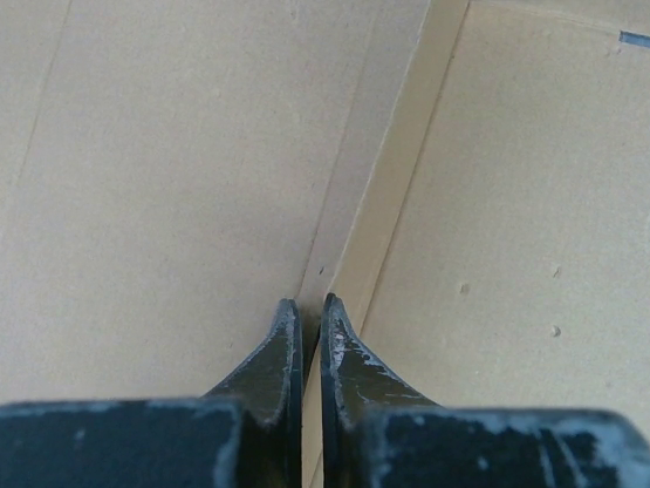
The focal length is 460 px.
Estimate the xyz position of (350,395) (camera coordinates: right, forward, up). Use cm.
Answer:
(0.4, 7.5, -2.5)

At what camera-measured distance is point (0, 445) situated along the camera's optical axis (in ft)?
0.104

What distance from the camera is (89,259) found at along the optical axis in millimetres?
175

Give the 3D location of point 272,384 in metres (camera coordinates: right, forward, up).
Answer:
(-0.010, 0.081, -0.025)

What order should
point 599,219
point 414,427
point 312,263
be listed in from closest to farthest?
1. point 414,427
2. point 312,263
3. point 599,219

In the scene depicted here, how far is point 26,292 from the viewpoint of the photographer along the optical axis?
0.597 ft

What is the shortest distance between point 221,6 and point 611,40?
0.148 m

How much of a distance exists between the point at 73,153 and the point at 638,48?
22.2 cm

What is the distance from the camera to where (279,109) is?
0.161 m

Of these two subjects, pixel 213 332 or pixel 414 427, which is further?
pixel 213 332

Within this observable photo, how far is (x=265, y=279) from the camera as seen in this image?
156mm

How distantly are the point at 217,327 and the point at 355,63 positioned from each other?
10.3 centimetres

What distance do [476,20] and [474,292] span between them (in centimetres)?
10.6

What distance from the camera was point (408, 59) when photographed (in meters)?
0.151

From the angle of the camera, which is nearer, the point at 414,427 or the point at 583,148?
the point at 414,427

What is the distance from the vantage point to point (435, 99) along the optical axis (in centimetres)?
18.0

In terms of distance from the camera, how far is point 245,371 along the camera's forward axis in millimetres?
89

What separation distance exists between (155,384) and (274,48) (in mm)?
131

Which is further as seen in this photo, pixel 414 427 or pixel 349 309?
pixel 349 309

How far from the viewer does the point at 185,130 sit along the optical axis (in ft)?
0.557

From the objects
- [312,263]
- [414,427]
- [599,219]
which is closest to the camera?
[414,427]

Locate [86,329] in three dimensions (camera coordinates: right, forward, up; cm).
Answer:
(-9.3, 17.5, -3.3)

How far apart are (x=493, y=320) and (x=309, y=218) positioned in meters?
0.083
